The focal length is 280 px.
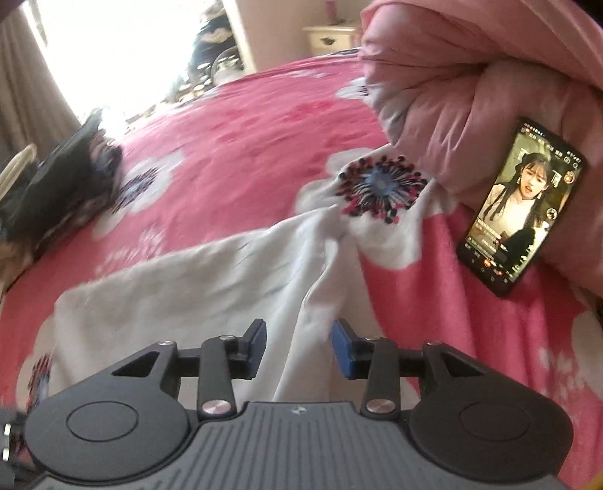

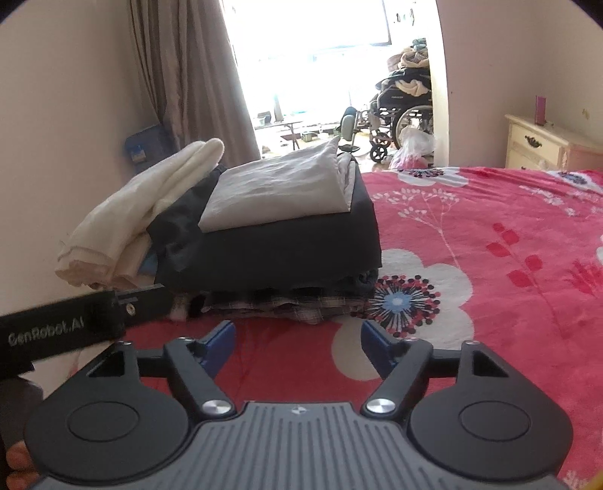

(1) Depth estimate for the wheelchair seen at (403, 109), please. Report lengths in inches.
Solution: Around 70.7 inches.
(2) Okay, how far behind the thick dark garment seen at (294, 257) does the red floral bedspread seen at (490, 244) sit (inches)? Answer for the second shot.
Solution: Approximately 4.6 inches.
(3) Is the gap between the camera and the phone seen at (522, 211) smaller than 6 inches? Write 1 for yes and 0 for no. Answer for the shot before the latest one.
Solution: 0
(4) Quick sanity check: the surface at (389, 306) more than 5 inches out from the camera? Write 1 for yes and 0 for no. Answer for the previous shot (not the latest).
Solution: 1
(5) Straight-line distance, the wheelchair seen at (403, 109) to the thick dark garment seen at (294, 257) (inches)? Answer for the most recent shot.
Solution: About 78.5 inches.
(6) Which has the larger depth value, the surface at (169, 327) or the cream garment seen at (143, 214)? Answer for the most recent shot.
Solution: It would be the surface at (169, 327).
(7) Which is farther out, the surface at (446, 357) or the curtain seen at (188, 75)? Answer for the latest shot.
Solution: It would be the curtain seen at (188, 75).
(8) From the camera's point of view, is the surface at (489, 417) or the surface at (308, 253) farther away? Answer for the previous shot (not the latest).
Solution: The surface at (308, 253) is further.
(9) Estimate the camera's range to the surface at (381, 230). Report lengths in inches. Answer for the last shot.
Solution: Looks like 20.8 inches.
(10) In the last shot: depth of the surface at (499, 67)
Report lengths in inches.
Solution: Maybe 41.7 inches.
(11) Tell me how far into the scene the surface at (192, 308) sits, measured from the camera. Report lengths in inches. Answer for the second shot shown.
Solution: 17.0 inches.
